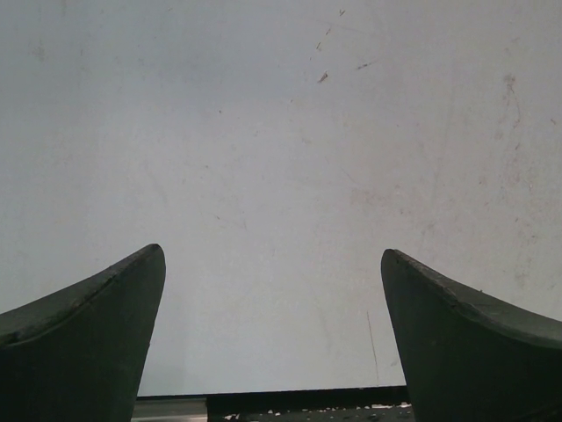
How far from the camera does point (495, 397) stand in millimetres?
73

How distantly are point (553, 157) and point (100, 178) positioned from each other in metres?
0.356

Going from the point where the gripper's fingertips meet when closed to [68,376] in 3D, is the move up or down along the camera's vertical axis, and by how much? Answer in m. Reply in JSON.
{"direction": "down", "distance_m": 0.018}

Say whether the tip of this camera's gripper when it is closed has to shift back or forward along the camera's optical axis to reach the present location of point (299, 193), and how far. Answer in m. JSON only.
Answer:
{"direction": "forward", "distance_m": 0.126}

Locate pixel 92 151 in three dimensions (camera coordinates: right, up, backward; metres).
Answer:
(-0.120, 0.038, -0.238)

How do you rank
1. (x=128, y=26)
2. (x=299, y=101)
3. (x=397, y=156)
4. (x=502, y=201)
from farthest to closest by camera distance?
(x=502, y=201)
(x=397, y=156)
(x=299, y=101)
(x=128, y=26)

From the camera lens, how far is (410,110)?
280 mm

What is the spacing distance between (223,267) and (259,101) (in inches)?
4.73

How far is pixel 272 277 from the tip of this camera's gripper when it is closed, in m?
0.140

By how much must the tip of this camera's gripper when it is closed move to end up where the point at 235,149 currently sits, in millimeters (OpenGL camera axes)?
(-26, 60, -109)

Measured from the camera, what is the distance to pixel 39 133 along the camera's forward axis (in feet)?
0.750

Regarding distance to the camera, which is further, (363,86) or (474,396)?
(363,86)

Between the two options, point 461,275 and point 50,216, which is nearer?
point 50,216

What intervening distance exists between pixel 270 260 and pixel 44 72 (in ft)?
0.620

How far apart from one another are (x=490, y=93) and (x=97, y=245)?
31.0cm

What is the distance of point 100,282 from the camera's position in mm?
103

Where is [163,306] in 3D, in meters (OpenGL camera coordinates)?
(-0.085, -0.069, -0.271)

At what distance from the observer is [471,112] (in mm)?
291

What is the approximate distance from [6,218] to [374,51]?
268mm

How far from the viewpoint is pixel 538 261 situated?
0.341 m

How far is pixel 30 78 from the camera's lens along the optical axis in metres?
0.221

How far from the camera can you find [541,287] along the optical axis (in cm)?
34.8

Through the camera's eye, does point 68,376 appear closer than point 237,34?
Yes

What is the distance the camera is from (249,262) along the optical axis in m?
0.279

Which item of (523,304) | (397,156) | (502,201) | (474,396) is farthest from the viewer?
(523,304)

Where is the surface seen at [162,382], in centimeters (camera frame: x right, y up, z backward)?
(-9.0, -13.1, -28.5)

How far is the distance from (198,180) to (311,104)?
9.4 centimetres
